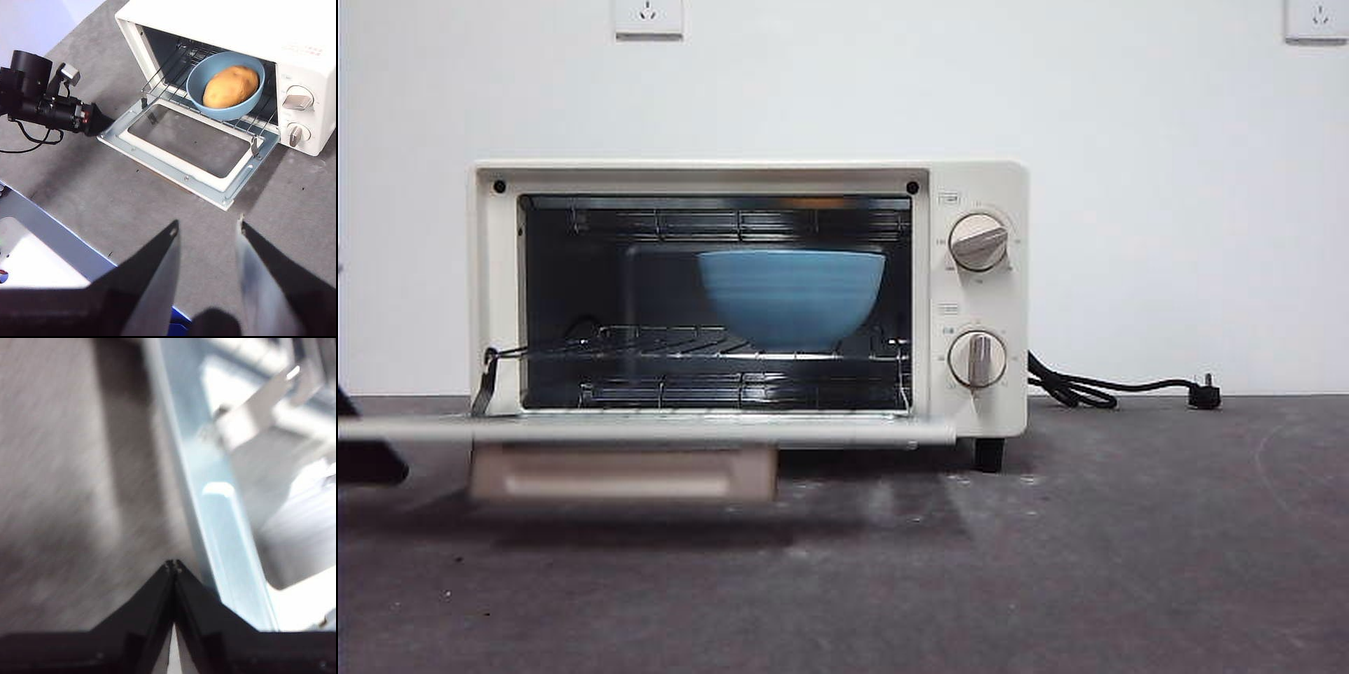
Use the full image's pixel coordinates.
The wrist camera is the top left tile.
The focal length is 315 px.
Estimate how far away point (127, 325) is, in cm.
6.7
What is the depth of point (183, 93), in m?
0.602
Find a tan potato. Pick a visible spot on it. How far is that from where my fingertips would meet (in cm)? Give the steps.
Where the fingertips would meet: pixel (208, 227), depth ≈ 13.4 cm
Tan potato: pixel (230, 85), depth ≈ 46.3 cm
Forward = object depth - fingertip depth = 46.3 - 13.4 = 32.9 cm
Right of the fingertips ≈ 3.2 cm
Down from the fingertips ≈ -14.5 cm
Distance = sqrt(forward^2 + right^2 + down^2) = sqrt(32.9^2 + 3.2^2 + (-14.5)^2) = 36.1 cm
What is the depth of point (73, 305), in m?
0.054
